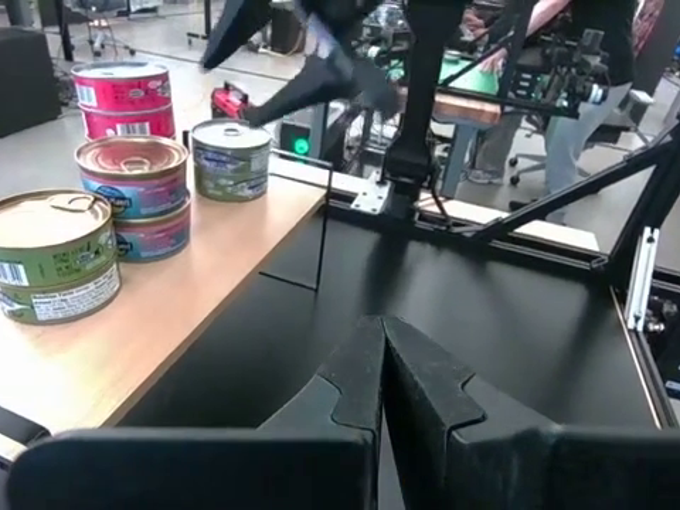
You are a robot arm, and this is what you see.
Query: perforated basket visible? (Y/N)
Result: N
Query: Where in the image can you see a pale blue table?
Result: not found
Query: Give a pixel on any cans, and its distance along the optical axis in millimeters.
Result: <131, 194>, 355 mm
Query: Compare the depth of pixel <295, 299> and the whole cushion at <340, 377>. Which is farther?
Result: no whole cushion in this image
